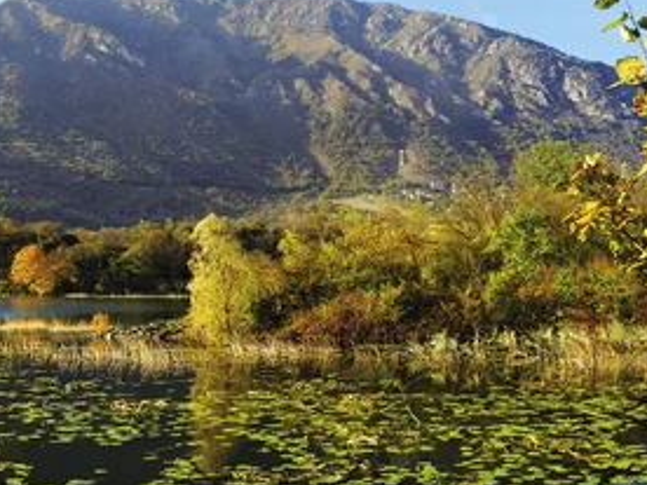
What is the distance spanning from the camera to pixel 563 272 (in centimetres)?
2883

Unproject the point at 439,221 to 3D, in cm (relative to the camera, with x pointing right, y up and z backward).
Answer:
(424, 78, -3342)

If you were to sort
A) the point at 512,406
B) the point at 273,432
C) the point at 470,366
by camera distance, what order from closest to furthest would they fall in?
the point at 273,432 → the point at 512,406 → the point at 470,366

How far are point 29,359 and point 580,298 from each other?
16.9m

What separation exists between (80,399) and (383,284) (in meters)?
13.9

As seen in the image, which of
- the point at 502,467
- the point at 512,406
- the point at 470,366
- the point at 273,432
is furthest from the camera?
the point at 470,366

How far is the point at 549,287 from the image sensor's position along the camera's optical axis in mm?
29047

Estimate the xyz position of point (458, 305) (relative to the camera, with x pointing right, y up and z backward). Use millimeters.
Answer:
(4413, -2081, -29968)

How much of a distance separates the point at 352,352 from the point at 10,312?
29303 mm

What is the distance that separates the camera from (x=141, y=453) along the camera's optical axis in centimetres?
1312

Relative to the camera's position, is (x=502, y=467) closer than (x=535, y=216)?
Yes

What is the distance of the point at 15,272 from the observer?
7869 centimetres

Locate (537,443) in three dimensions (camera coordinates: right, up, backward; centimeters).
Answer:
(315, -297, -1347)

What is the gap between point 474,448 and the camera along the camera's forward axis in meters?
13.3

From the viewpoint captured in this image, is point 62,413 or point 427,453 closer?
point 427,453

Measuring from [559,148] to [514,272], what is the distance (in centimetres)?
2335

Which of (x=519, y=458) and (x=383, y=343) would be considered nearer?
(x=519, y=458)

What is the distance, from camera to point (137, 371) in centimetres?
2387

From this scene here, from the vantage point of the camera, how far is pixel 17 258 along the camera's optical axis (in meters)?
78.8

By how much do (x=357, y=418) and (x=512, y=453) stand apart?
146 inches

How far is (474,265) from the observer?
31.8 m

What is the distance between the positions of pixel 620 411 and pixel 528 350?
1001 cm

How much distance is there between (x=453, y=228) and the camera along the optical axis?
32723mm
